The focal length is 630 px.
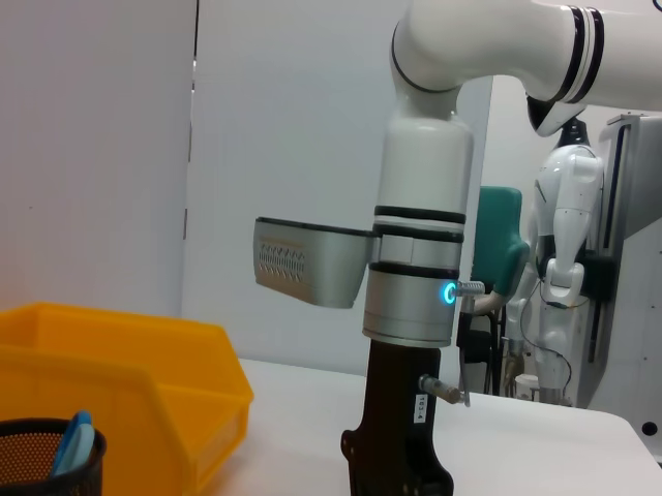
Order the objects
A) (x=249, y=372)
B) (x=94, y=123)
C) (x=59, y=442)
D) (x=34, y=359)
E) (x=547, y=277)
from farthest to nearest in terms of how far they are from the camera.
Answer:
(x=547, y=277) > (x=249, y=372) > (x=94, y=123) > (x=34, y=359) > (x=59, y=442)

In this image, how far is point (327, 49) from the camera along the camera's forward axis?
82.9 centimetres

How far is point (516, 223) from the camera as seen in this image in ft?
5.843

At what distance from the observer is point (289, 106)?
84.9 cm

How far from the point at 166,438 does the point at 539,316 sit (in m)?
1.620

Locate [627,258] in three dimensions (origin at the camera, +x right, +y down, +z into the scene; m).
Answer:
(0.910, 0.024, 1.905)

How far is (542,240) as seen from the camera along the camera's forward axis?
2.027 m

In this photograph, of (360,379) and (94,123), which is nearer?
(94,123)

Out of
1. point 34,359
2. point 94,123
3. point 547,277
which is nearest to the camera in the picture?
point 34,359

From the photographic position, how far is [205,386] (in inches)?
22.17

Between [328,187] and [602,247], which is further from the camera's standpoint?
[602,247]

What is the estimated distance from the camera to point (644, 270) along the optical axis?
1.898 meters

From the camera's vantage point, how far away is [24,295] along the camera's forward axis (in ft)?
1.907

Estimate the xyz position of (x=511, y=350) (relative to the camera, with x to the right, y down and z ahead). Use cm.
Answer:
(71.2, 38.0, 240.1)

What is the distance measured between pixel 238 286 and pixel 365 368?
0.695 ft

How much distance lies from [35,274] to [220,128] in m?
0.362

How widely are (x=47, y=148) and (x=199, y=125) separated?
0.311 m

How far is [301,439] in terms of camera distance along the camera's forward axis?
0.628 m

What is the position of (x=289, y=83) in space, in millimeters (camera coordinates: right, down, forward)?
(-46, -225, 845)

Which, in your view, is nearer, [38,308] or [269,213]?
[38,308]

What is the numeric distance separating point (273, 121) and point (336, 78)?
0.103 m

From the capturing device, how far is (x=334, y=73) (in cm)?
83.1

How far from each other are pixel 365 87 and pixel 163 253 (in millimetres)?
349
